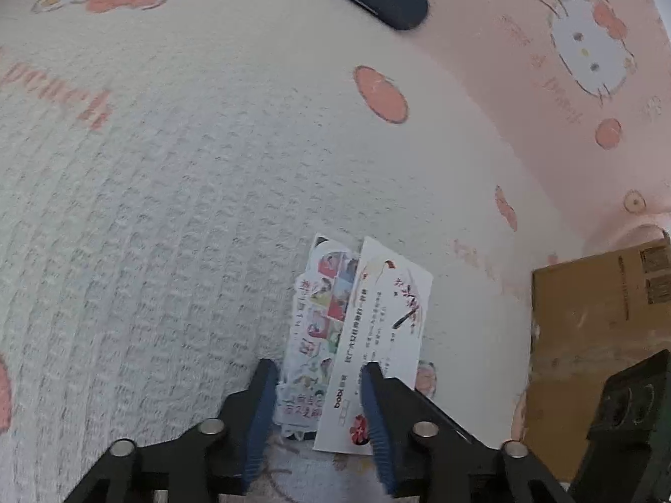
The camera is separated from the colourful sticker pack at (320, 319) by fourteen centimetres.
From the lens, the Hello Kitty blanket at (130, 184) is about ten centimetres away.
